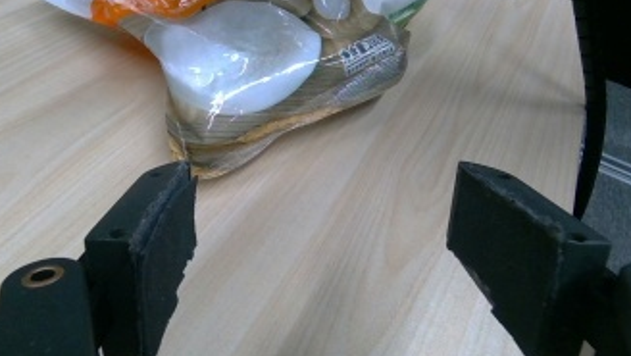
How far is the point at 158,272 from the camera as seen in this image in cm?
7.5

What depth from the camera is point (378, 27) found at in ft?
0.752

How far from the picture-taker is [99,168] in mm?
192

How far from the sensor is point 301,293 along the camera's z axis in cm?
17.0

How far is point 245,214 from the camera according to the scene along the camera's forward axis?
0.622ft

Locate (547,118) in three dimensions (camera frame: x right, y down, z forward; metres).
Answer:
(0.144, -0.037, 0.269)

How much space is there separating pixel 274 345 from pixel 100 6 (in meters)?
0.199

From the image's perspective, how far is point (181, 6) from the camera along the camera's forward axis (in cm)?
23.8

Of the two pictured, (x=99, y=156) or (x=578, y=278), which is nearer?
(x=578, y=278)

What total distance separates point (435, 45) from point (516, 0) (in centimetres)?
12.8

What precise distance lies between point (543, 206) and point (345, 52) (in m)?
0.151

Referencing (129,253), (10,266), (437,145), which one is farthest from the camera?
(437,145)

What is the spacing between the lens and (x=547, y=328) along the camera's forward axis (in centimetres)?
7.6

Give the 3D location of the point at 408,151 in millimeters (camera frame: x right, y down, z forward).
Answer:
(50, -15, 231)

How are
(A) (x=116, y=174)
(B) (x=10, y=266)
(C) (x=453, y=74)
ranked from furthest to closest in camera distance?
1. (C) (x=453, y=74)
2. (A) (x=116, y=174)
3. (B) (x=10, y=266)

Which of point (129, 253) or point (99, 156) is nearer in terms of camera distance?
point (129, 253)

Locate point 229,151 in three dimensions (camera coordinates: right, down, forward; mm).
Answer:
(-41, -13, 195)

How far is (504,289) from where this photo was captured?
0.087 metres

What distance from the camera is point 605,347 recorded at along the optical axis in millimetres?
69

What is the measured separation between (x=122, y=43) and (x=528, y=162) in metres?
0.253

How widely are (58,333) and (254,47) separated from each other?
0.179 m

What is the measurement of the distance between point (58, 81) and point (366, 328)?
208 mm
